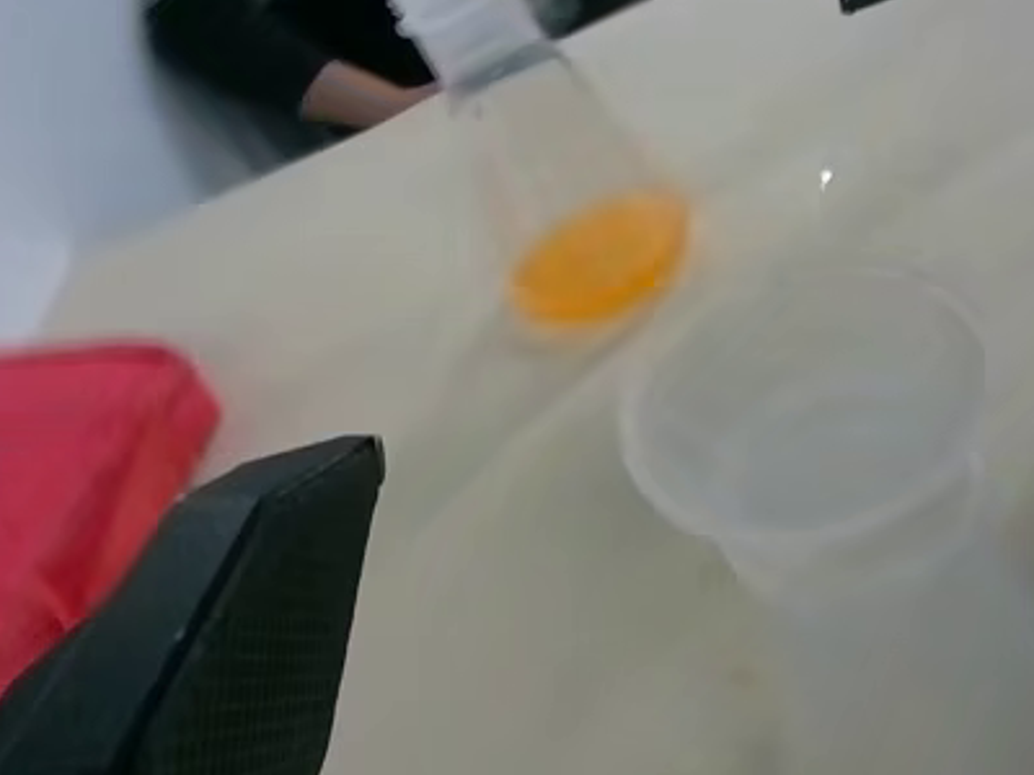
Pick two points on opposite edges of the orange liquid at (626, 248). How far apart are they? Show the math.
Physical size ~ 9.5 cm
Opposite edges: (515, 305), (688, 218)
Apparent size = sqrt((688 - 515)**2 + (305 - 218)**2) = 194 px
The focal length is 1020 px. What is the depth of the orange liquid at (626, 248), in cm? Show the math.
Distance from the camera = focal length * physical size / apparent size = 1020 * 9.5 / 194 = 49.9 cm
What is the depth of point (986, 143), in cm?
44.7
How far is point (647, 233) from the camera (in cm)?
47.8
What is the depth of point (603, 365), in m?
0.445
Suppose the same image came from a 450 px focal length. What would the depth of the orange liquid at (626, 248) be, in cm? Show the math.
Distance from the camera = focal length * physical size / apparent size = 450 * 9.5 / 194 = 22.0 cm
